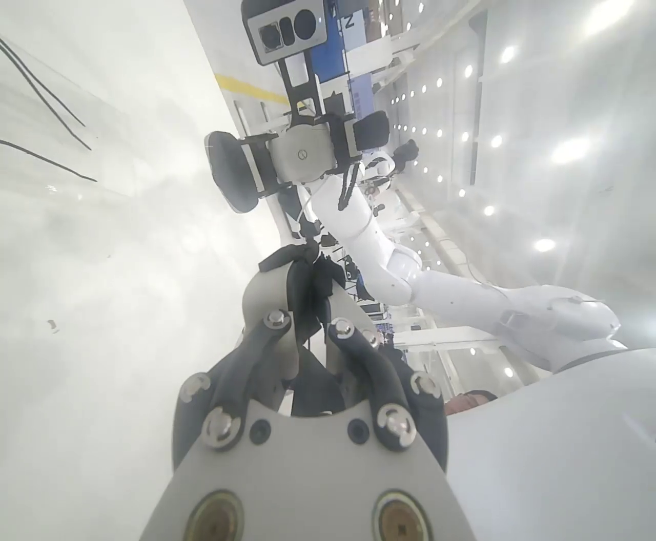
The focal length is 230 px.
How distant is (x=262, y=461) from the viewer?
2.04 inches

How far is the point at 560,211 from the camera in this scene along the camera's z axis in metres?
3.47

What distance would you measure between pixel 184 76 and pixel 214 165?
0.40 meters

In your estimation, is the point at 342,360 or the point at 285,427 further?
the point at 342,360

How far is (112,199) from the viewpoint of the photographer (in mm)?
255

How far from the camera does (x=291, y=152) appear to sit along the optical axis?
0.676ft

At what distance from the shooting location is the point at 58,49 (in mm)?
230

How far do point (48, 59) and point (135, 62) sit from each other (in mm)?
125

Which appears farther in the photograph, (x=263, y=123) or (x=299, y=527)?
(x=263, y=123)

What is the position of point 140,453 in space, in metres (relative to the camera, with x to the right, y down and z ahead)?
(-0.180, 0.190, 0.235)

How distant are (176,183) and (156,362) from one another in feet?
0.83

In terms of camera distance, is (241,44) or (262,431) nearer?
(262,431)

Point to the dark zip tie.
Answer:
(280, 261)

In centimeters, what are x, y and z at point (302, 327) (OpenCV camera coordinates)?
(-0.7, 3.0, 11.6)

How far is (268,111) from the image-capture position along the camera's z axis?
2629mm

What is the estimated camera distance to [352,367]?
80mm

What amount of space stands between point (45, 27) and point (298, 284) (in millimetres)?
369

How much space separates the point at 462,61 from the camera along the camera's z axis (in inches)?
183.46
